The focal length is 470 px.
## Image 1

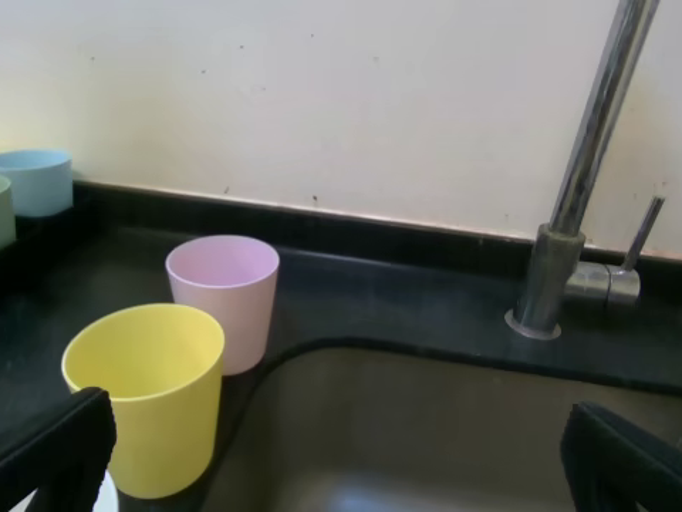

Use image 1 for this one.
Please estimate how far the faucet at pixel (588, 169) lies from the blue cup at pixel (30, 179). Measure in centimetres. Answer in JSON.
{"value_cm": 49.5}
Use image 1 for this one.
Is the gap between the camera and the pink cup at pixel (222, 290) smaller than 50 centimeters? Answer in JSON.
{"value": true}
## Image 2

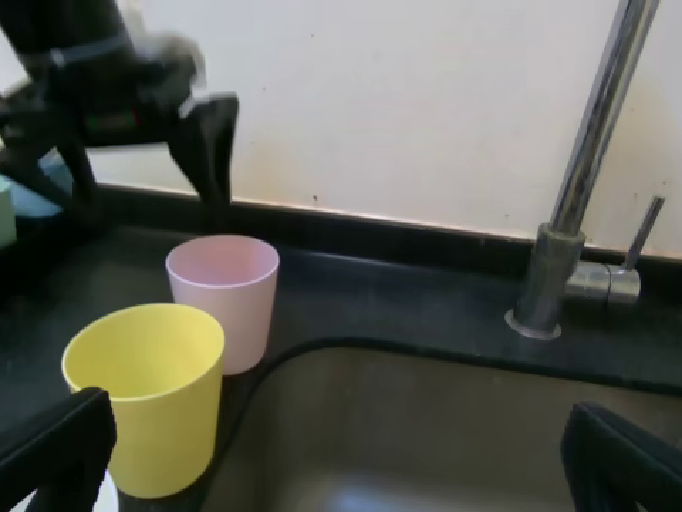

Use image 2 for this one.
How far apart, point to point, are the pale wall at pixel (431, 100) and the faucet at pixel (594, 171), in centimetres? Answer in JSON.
{"value_cm": 16.5}
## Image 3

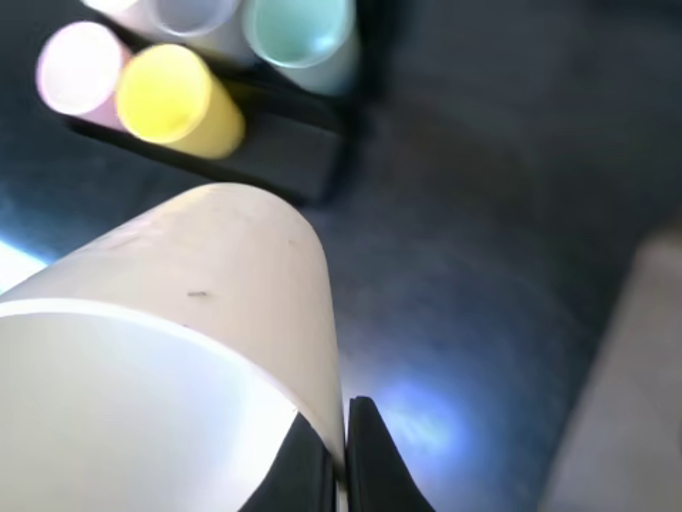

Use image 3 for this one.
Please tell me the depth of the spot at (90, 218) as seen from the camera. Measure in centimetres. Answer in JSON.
{"value_cm": 44.9}
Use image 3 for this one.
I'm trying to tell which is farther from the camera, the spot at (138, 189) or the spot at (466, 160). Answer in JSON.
{"value": "spot at (138, 189)"}
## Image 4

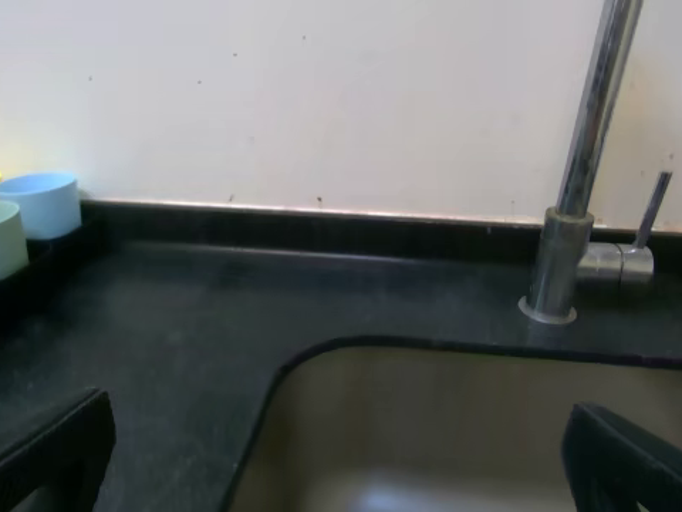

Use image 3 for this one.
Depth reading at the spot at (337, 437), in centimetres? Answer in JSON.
{"value_cm": 8.1}
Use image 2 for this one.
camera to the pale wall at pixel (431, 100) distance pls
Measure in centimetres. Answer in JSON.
{"value_cm": 44.1}
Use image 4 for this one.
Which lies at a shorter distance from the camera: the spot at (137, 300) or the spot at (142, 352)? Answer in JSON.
{"value": "spot at (142, 352)"}
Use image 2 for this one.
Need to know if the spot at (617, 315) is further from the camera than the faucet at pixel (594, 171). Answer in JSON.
{"value": true}
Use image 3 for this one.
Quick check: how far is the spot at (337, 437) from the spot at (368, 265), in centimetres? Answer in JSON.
{"value_cm": 30.4}
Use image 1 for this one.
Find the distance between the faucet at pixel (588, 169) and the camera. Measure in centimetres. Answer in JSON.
{"value_cm": 34.3}
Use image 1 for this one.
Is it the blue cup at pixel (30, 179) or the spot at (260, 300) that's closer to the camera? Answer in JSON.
{"value": "spot at (260, 300)"}
